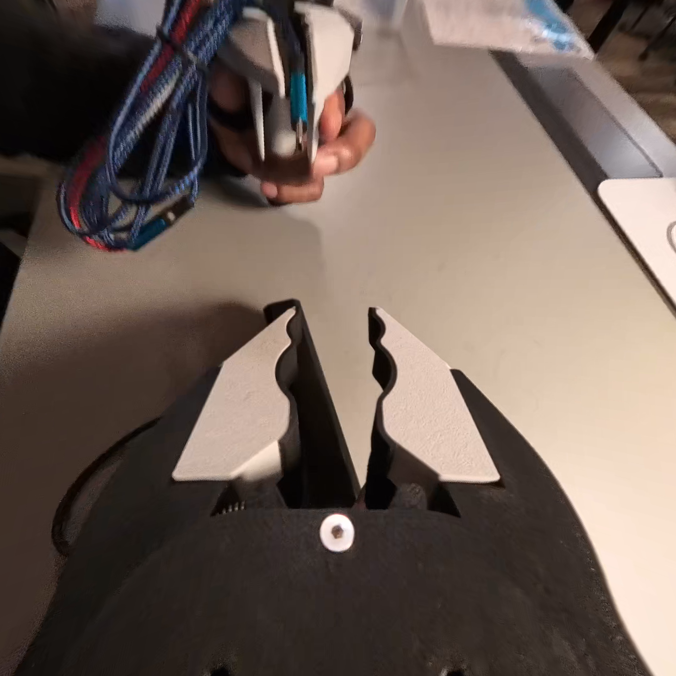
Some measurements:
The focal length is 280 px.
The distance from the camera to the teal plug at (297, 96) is 10.2 cm.
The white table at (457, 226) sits 29.2 cm from the camera.
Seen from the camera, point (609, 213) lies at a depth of 32.4 cm.
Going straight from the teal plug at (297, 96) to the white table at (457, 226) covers 23.6 cm.
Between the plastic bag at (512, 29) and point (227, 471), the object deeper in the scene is the plastic bag at (512, 29).
